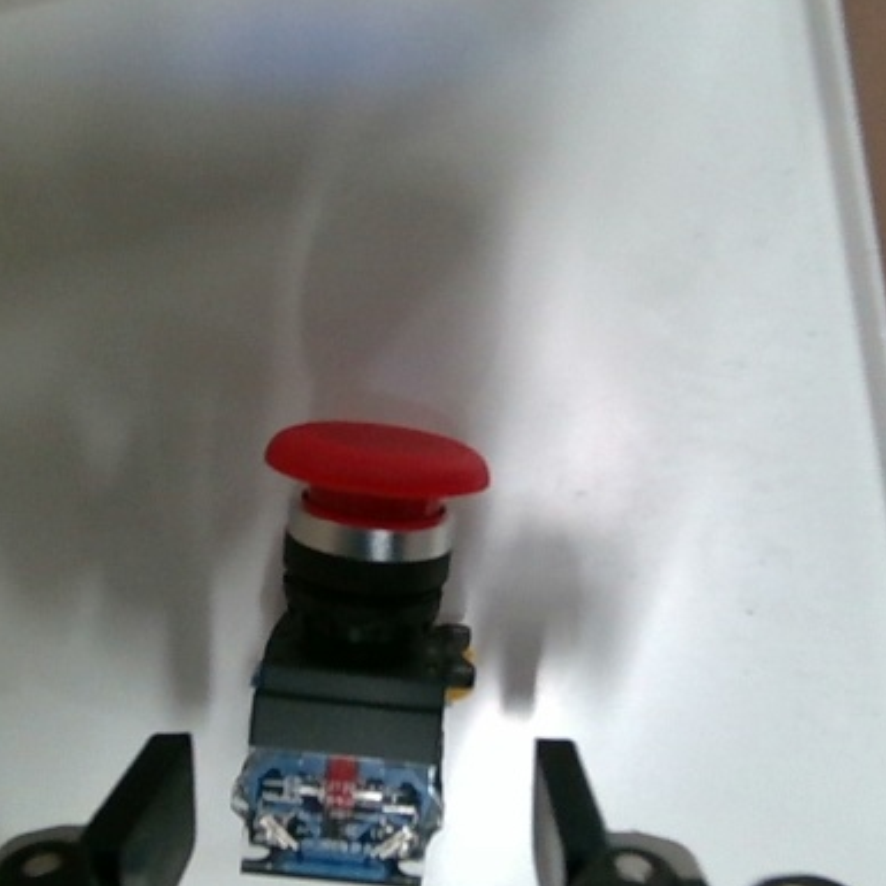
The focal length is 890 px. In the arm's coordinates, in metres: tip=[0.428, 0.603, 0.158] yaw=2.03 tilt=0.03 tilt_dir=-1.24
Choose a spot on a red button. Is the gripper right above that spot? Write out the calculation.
Red button: pixel (360, 571)
Where the gripper would land: (368, 783)
Gap right in the image ≈ -0.001 m
Gap up in the image ≈ 0.042 m
Image right, in the arm's axes = (cos(yaw), sin(yaw)) = (cos(2.03), sin(2.03)) = (-0.443, 0.896)
Image up, in the arm's axes = (-sin(yaw), cos(yaw)) = (-0.896, -0.443)
Move = gap right × image right + gap up × image up = -0.001 × (-0.443, 0.896) + 0.042 × (-0.896, -0.443) = (-0.037, -0.020) m
New position = tip + move = (0.428, 0.603) + (-0.037, -0.020) = (0.391, 0.583) m
Length of the move = √((-0.037)² + (-0.020)²) = 0.042 m
Lined up (within 0.02 m)? 0.042 ≥ 0.02, so no
